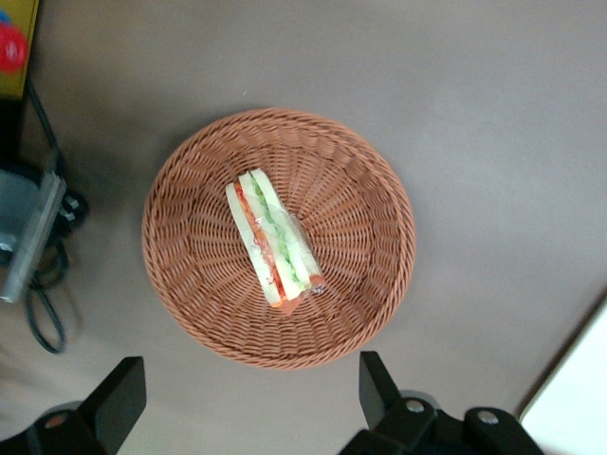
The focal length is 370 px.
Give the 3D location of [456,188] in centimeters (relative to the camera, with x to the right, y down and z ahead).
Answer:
(17.4, -5.1, 42.4)

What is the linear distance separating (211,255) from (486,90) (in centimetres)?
36.0

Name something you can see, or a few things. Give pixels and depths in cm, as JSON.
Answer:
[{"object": "sandwich", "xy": [275, 241], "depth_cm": 34.7}, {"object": "tray", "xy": [579, 397], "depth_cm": 49.3}, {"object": "basket", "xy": [365, 189], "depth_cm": 40.5}]

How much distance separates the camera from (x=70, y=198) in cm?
41.6

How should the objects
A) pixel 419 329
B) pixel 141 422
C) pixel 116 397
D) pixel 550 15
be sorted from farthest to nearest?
pixel 141 422, pixel 419 329, pixel 550 15, pixel 116 397

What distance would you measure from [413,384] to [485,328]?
12.2 cm

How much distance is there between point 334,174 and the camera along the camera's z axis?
0.41 metres

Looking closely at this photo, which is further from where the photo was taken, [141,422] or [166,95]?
[141,422]

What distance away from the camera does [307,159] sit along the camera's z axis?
40.7 cm

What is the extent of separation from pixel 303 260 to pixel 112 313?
0.30 meters

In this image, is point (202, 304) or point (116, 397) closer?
point (116, 397)

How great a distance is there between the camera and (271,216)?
36.4 cm

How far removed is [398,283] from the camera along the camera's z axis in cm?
39.7

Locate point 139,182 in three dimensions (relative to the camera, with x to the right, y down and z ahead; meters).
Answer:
(-0.196, -0.059, 0.433)

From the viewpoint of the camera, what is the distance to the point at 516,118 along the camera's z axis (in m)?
0.40

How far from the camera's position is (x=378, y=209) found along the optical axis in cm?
40.4

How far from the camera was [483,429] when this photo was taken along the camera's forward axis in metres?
0.09

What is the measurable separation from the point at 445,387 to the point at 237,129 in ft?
1.41
